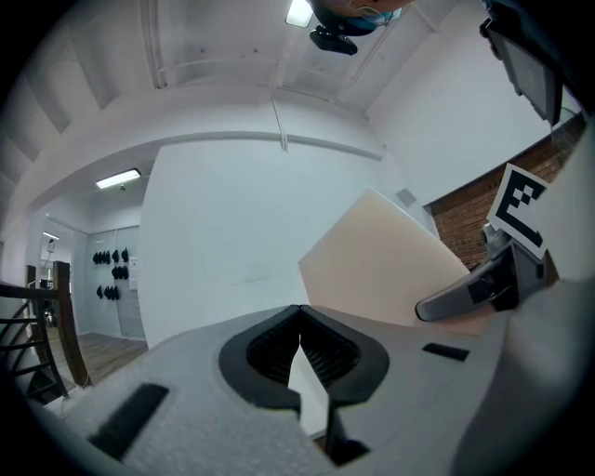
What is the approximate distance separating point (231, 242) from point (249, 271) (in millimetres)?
191

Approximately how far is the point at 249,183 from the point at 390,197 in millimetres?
1396

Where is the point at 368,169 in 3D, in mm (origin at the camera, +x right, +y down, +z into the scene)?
(768, -730, 1354)

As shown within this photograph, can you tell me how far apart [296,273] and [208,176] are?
0.86 metres

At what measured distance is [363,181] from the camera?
4.104 feet

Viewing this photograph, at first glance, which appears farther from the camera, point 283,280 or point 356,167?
point 356,167

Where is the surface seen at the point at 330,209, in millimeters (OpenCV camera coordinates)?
(241, -200, 1019)

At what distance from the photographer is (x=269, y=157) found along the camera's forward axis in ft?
3.26

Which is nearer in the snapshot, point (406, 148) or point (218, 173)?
point (218, 173)

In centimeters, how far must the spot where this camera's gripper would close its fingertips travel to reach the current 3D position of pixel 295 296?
72.1

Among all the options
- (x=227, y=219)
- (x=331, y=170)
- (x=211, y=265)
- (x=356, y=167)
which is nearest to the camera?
(x=211, y=265)

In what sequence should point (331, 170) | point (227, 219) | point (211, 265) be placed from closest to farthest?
point (211, 265) → point (227, 219) → point (331, 170)

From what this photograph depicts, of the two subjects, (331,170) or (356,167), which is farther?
(356,167)

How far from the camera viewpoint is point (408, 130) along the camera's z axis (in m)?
1.23

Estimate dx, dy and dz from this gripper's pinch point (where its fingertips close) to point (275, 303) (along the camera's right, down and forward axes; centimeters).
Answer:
(-13.2, 31.8, 61.6)

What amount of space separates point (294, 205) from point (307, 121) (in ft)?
3.39

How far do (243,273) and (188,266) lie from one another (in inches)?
12.16

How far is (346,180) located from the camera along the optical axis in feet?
3.85

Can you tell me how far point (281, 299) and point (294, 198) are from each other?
65.7cm

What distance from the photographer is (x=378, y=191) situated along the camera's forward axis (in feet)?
4.25

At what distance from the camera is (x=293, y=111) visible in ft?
3.97

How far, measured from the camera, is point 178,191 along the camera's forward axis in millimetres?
718

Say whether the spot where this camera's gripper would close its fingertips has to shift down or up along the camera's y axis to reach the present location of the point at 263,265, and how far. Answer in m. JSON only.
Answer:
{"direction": "down", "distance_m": 0.110}

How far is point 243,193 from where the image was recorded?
84.8 cm

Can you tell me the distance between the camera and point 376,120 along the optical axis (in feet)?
5.25

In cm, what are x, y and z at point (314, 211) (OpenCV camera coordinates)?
(11.6, -17.6, 97.1)

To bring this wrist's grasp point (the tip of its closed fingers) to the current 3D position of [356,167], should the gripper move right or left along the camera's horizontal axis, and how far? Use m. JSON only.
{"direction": "right", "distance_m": 0.586}
